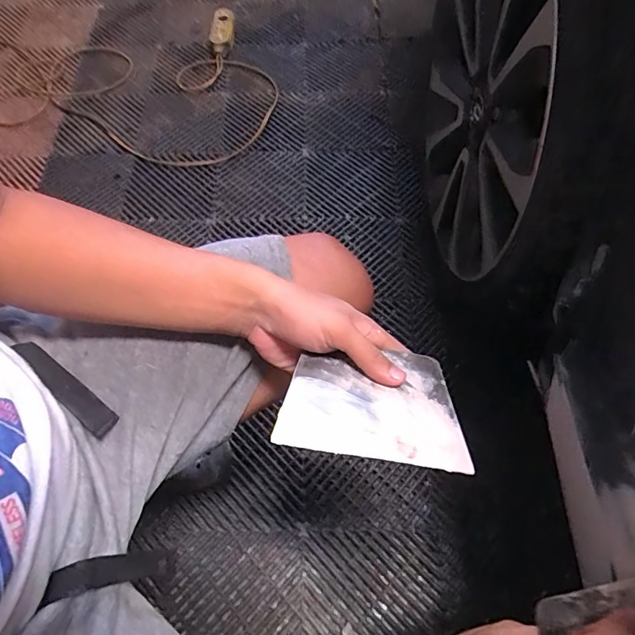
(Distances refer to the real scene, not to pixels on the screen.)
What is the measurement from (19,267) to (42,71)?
1.160 meters

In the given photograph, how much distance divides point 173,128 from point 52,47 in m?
0.501

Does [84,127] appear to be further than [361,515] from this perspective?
Yes

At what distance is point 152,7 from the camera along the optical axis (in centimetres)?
136.5

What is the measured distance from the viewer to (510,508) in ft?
2.304

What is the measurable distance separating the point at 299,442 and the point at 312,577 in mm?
465

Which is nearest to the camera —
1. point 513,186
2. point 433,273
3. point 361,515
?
point 513,186

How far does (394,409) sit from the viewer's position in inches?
13.95

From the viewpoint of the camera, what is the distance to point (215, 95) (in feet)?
3.849

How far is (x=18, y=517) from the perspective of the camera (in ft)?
1.049

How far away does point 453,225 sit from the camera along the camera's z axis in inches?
32.43

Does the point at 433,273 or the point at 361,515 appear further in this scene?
the point at 433,273

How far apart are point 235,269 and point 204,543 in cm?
51.8

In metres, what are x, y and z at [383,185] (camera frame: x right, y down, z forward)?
(0.150, -0.301, 1.036)

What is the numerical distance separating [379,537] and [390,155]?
2.655 ft

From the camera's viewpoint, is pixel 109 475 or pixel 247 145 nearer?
pixel 109 475

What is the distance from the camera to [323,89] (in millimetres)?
1204

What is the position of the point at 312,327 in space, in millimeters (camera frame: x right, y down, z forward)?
(-4, 8, 356)

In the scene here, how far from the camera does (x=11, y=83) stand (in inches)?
46.97

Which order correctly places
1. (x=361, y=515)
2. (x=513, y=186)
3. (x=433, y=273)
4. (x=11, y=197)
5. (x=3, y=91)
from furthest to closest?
(x=3, y=91)
(x=433, y=273)
(x=361, y=515)
(x=513, y=186)
(x=11, y=197)

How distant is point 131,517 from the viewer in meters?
0.451

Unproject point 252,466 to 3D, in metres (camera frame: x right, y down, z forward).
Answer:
(-0.108, 0.247, 0.751)

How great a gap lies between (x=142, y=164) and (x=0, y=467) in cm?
90.6
